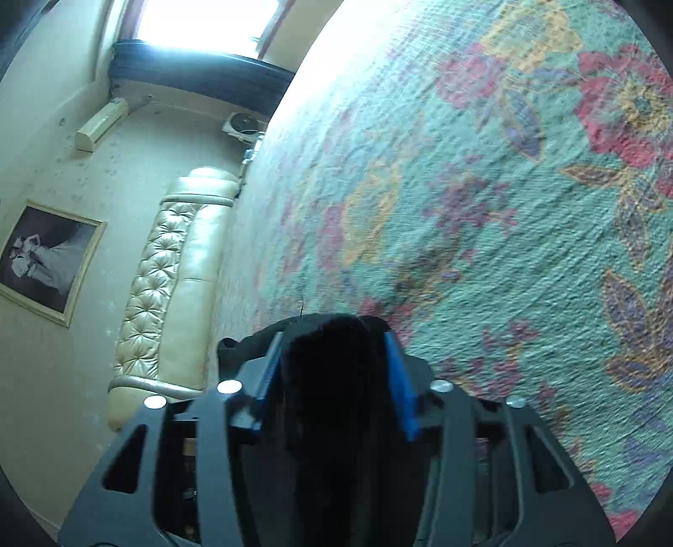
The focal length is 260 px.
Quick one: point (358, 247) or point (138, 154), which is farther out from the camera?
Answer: point (138, 154)
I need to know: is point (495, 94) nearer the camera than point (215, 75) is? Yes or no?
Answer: yes
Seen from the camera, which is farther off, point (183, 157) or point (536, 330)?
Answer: point (183, 157)
